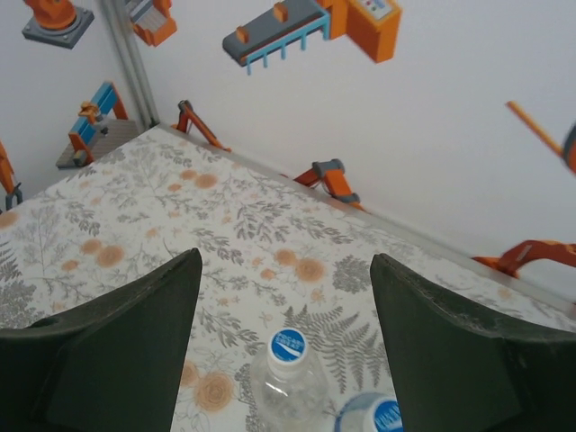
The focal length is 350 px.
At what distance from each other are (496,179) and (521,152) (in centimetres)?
4.5

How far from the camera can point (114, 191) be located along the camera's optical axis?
0.621 metres

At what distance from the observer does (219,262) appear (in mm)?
508

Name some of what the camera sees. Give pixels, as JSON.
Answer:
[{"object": "clear bottle", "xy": [289, 346]}]

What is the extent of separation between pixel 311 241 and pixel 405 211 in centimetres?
15.3

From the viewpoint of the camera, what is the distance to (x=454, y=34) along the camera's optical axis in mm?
366

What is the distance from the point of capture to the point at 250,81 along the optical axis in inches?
22.96

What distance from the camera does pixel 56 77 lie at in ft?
2.077

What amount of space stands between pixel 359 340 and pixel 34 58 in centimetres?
68.4

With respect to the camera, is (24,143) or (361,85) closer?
(361,85)

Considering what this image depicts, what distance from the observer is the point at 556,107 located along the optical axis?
13.77 inches

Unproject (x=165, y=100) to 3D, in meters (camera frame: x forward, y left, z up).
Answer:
(0.759, 0.268, 0.246)

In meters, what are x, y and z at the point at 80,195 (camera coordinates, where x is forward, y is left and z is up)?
(0.616, 0.366, 0.033)

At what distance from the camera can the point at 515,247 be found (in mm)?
468

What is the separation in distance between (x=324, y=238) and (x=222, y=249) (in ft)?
0.502

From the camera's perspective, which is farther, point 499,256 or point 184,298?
point 499,256

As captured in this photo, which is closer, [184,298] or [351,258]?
[184,298]

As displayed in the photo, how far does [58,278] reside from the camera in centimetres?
49.4
